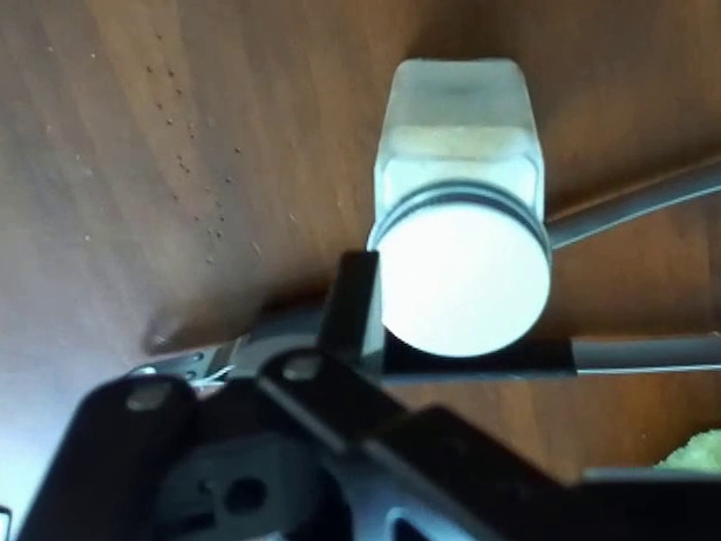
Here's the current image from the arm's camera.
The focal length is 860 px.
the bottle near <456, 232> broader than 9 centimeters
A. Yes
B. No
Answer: B
